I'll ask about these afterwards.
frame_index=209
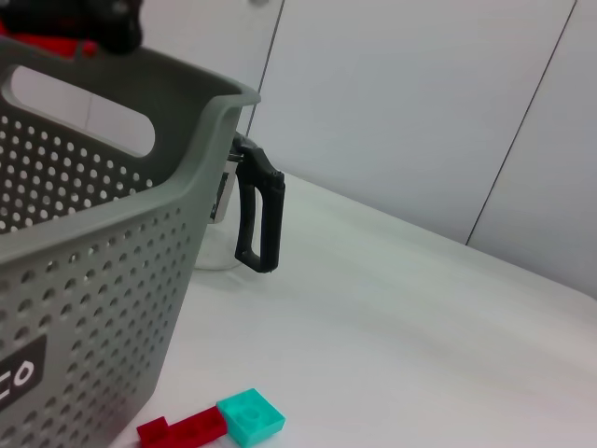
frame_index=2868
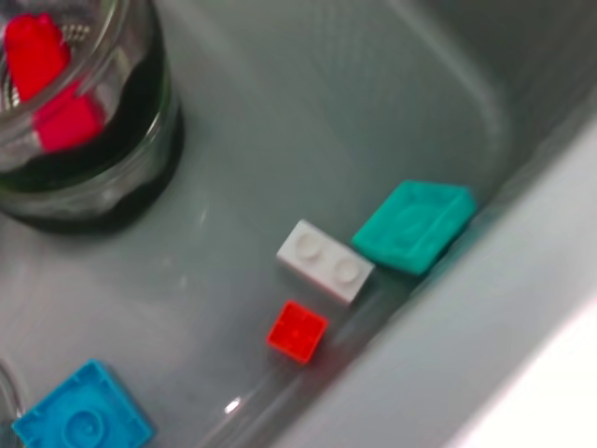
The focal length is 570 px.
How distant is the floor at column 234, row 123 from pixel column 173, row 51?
~1.6 inches
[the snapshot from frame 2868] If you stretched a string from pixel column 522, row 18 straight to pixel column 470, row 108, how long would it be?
~1.5 inches
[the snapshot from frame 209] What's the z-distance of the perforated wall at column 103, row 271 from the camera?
~8.5 inches
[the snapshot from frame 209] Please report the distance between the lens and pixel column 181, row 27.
~29.9 inches
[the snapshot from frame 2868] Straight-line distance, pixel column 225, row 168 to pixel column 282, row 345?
~2.9 inches
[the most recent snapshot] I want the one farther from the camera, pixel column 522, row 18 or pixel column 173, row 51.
pixel column 173, row 51
